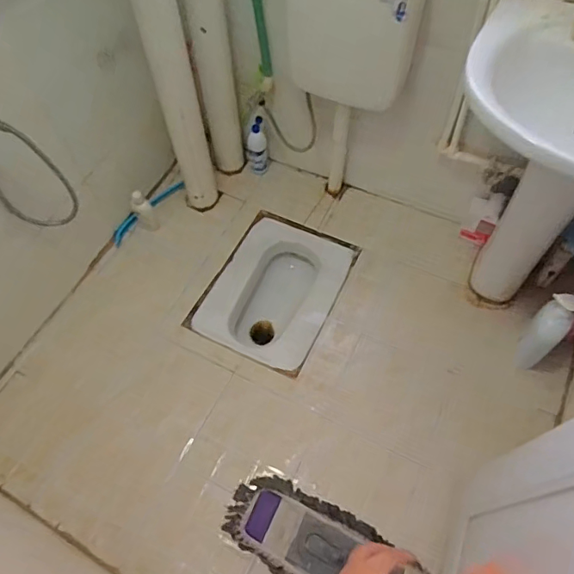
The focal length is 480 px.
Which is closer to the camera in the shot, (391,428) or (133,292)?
(391,428)

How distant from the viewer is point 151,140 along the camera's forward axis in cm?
166.7

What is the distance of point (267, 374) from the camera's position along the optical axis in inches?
58.51

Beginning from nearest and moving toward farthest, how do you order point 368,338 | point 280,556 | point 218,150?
point 280,556
point 368,338
point 218,150

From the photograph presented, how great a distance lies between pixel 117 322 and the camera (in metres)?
1.589

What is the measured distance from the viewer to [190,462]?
137.8 cm

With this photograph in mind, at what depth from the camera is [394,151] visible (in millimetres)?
1566

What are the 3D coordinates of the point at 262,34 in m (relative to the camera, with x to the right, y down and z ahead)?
(-0.074, -0.767, 1.471)

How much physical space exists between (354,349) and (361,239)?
38.9cm

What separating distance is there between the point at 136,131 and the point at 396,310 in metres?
1.068

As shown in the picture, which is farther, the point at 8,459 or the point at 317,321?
the point at 317,321

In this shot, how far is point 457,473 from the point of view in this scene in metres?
1.323

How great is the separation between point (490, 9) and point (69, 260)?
140.1 cm

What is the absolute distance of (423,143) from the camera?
1486 millimetres

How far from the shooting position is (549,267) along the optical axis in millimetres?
1515

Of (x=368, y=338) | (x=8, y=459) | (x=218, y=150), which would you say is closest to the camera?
(x=8, y=459)

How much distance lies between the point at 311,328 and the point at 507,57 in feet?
3.097

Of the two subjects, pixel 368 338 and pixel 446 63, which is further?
pixel 368 338

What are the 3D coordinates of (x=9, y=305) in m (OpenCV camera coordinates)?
(-0.833, 0.054, 1.426)

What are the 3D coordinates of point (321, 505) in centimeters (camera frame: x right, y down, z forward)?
(9.0, 57.5, 126.3)

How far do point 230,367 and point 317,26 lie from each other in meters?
1.023

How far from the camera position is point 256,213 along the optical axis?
1875 mm

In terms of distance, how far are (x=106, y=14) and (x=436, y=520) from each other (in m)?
1.602
